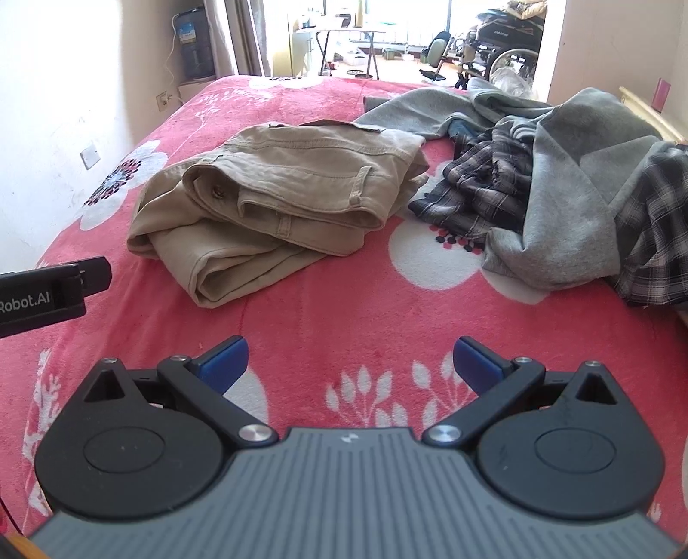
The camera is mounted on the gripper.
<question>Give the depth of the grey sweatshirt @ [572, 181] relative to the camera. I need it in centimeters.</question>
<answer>approximately 29.6 cm</answer>
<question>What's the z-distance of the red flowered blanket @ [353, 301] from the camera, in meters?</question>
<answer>approximately 0.272 m</answer>
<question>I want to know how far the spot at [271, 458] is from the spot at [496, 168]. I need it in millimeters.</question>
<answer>approximately 371 mm</answer>
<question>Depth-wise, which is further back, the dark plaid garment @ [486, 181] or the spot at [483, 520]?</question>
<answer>the dark plaid garment @ [486, 181]</answer>
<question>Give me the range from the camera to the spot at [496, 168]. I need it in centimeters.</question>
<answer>approximately 33.0 cm</answer>
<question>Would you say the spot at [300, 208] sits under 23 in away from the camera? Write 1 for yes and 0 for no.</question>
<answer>1</answer>
